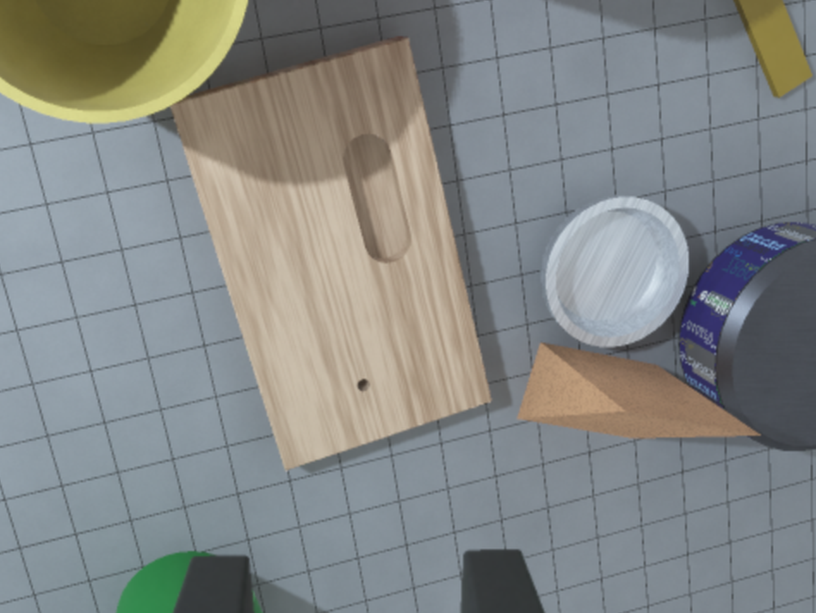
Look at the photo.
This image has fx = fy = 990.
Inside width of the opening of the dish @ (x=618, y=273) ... 2 inches
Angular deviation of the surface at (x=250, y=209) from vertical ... 90°
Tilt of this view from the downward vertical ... 22°
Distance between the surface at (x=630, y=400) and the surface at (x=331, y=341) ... 4 inches
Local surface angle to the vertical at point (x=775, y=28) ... 90°
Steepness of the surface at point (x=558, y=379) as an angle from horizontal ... 90°
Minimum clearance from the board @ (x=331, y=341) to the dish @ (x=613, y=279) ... 1 inch
